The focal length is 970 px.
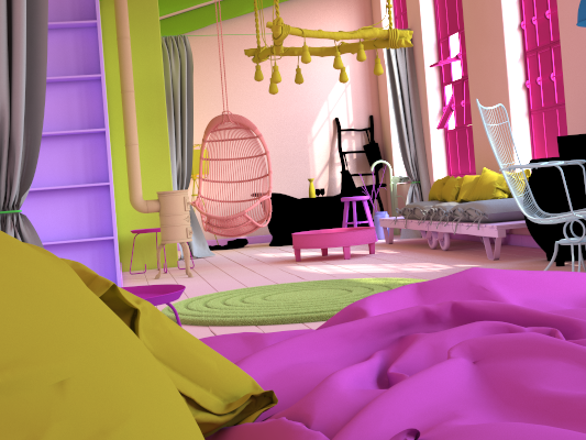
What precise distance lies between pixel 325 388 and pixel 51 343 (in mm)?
762

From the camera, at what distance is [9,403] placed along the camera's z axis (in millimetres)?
898

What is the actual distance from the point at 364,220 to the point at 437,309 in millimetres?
10992

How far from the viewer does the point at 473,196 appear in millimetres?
9668

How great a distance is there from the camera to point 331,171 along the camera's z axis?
47.2ft

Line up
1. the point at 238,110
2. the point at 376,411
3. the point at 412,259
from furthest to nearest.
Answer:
the point at 238,110, the point at 412,259, the point at 376,411

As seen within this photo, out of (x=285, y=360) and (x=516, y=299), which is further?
(x=516, y=299)

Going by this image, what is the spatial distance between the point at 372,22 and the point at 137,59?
492cm

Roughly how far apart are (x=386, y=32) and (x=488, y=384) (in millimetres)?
8243

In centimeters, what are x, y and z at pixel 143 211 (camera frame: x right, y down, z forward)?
(-142, -8, 929)

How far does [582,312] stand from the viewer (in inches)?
89.4

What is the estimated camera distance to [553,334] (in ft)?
6.92

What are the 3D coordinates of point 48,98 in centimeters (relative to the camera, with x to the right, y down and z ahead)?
(-215, -107, 860)

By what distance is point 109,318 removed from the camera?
1.21 m

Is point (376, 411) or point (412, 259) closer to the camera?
point (376, 411)

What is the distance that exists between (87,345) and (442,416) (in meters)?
0.74

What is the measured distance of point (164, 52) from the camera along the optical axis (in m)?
12.1

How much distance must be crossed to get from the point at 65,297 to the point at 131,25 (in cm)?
988

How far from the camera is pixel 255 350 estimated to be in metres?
2.33

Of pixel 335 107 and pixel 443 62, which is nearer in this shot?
pixel 443 62

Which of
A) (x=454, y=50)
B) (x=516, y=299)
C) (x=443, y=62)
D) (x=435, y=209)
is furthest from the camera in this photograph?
(x=454, y=50)

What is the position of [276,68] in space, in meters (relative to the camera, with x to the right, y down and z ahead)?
(-0.16, -1.48, 9.48)

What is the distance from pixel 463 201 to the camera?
989 cm
